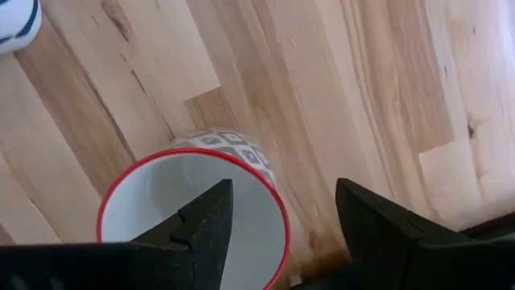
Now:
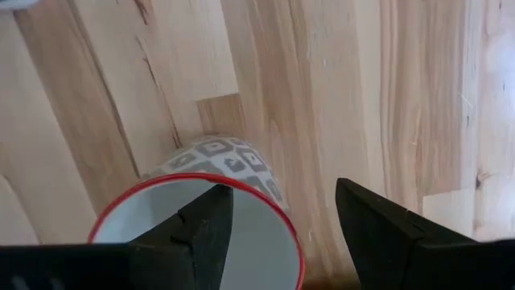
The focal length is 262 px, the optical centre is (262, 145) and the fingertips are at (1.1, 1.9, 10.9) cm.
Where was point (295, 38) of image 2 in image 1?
[263, 27]
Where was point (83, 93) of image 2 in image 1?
[83, 111]
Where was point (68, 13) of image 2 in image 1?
[59, 44]
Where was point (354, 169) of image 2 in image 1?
[343, 135]
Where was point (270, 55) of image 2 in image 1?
[243, 47]
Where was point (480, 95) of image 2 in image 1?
[452, 44]
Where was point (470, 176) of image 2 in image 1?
[461, 125]
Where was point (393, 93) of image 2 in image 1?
[366, 58]
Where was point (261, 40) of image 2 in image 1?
[232, 35]
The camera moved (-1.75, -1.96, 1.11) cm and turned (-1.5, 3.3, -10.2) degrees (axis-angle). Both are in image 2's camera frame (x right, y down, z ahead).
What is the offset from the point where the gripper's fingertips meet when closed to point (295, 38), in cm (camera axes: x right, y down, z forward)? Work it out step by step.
In image 1: (263, 27)
Lens distortion: small
Corrected for the turn = (263, 27) rotated by (1.5, -3.3, 10.2) degrees = (270, 20)
Parallax in x = 270 − 295 = -25 px
Pixels from centre = 270 − 262 = 8 px
Depth = (focal length × move right − pixels from centre × move ahead) ÷ parallax = (262 × (-1.75) − 8 × 1.11) ÷ (-25) = (-458.5 − 8.88) ÷ (-25) = -467.38 ÷ (-25) = 18.7 cm
Right of the camera = (x − centre x) × depth ÷ focal length = (295 − 262) × 18.7 ÷ 262 = 2.4 cm
Down from the camera = (y − centre y) × depth ÷ focal length = (38 − 145) × 18.7 ÷ 262 = -7.6 cm
From the fingertips = (right, down, depth) − fingertips = (2.4, -7.6, 18.7) − (1.1, 1.9, 10.9) = (1.3, -9.5, 7.8) cm
Between the fingers? no
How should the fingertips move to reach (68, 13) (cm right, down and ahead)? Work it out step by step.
In image 1: (59, 44)
Lens distortion: small
Corrected for the turn = (59, 44) rotated by (1.5, -3.3, 10.2) degrees = (54, -7)
Parallax in y = -7 − 13 = -20 px
Pixels from centre = -7 − 145 = -152 px
Depth = (focal length × move down − pixels from centre × move ahead) ÷ parallax = (262 × (-1.96) − (-152) × 1.11) ÷ (-20) = (-513.52 − (-168.72)) ÷ (-20) = -344.8 ÷ (-20) = 17.2 cm
Right of the camera ≈ -12.9 cm
Down from the camera ≈ -8.8 cm
From the fingertips = (right, down, depth) − fingertips = (-12.9, -8.8, 17.2) − (1.1, 1.9, 10.9) = (-14.0, -10.7, 6.3) cm
Between the fingers? no
